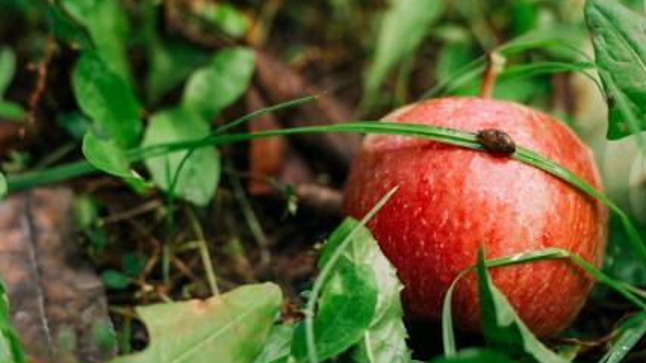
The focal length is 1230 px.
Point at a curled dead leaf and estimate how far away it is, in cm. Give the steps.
Position in the image: (49, 282)
Endpoints: (18, 194), (77, 362)
Span in pixels = √((77 - 18)² + (362 - 194)²) = 178 px
Actual span ≈ 5.1 cm
Depth = focal length · actual span / span in pixels = 1230 · 5.1 / 178 = 35.2 cm
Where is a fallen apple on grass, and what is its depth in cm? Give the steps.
Position in the image: (480, 210)
Endpoints: (362, 147), (598, 265)
Span in pixels = √((598 - 362)² + (265 - 147)²) = 264 px
Actual span ≈ 6.8 cm
Depth = focal length · actual span / span in pixels = 1230 · 6.8 / 264 = 31.7 cm
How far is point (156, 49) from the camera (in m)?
0.406
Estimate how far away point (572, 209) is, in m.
0.319
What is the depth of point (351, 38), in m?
0.469
